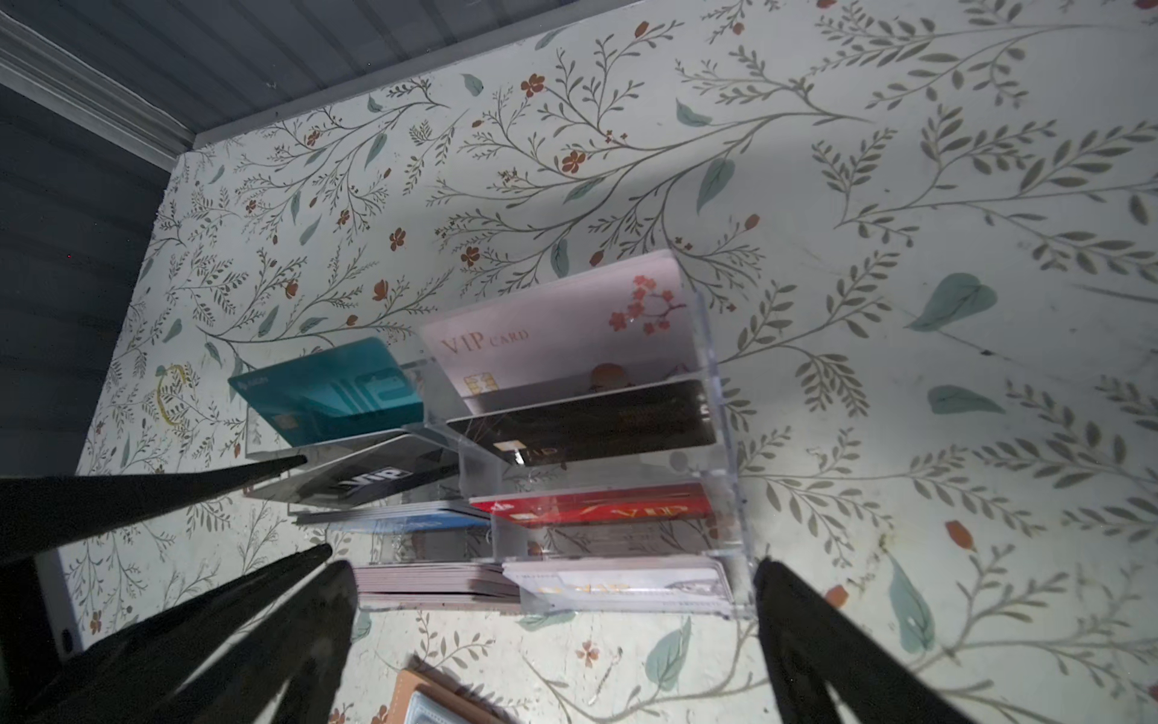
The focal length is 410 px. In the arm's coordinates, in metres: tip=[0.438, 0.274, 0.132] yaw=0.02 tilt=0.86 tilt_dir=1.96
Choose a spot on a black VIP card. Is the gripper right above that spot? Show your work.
Black VIP card: pixel (649, 418)
Spot straight below the gripper: (646, 537)
Error right in the image: about 0.018 m
Error up in the image: about 0.041 m
Image right, in the arm's axes = (cos(yaw), sin(yaw)) = (cos(0.02), sin(0.02)) = (1.000, 0.020)
Image up, in the arm's axes = (-sin(yaw), cos(yaw)) = (-0.020, 1.000)
Move = error right * image right + error up * image up = 0.018 * (1.000, 0.020) + 0.041 * (-0.020, 1.000) = (0.017, 0.041) m
New position = tip + move = (0.438, 0.274) + (0.017, 0.041) = (0.455, 0.315) m
Distance to move = sqrt(0.017^2 + 0.041^2) = 0.044 m
Lined up (within 0.02 m)? 0.044 >= 0.02, so no
